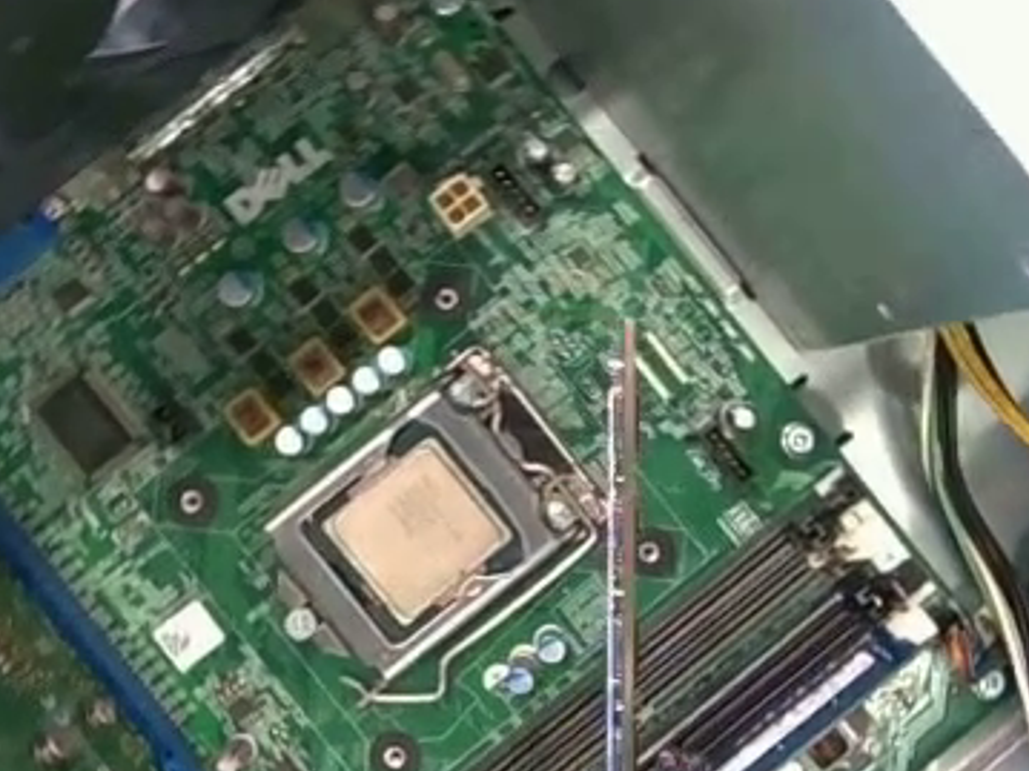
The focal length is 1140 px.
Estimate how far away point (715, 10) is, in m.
0.172
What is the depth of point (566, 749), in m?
0.256
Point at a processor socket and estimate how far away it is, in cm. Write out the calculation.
Position in the image: (414, 534)
Edges: (323, 627), (549, 433)
Size in the image = √((549 − 323)² + (627 − 433)²) = 298 px
True size ≈ 6.8 cm
Distance from the camera = focal length × true size / size in the image = 1140 × 6.8 / 298 = 26.0 cm
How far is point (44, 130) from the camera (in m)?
0.206
